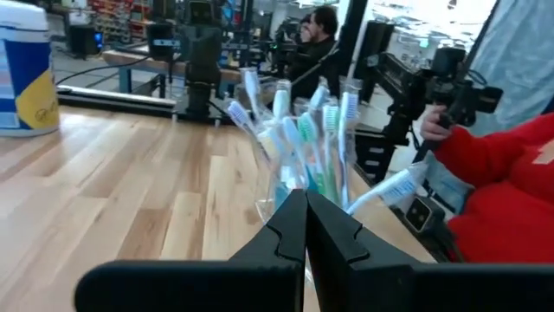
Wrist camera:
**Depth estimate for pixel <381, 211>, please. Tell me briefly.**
Around 43.3 cm.

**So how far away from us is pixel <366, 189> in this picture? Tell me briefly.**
48.8 cm.

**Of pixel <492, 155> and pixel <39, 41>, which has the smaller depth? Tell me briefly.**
The nearer one is pixel <39, 41>.

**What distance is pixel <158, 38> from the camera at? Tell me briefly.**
Its depth is about 53.1 cm.

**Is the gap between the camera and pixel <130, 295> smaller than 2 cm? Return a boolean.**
false

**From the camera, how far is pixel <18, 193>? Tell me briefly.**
33.5 cm.

